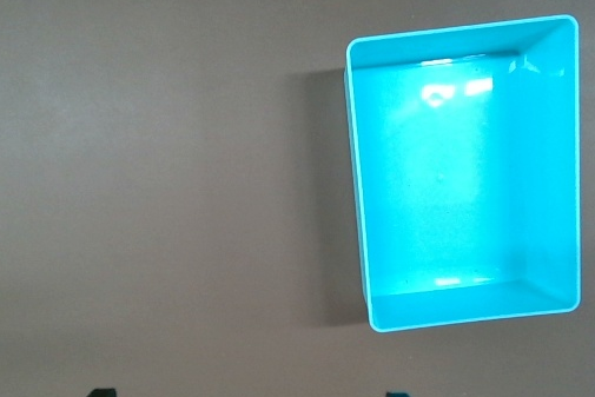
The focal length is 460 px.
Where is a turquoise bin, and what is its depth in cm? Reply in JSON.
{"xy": [464, 112], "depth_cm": 57.7}
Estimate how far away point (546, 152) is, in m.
0.534
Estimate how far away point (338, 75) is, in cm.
57.0
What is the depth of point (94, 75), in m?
0.570
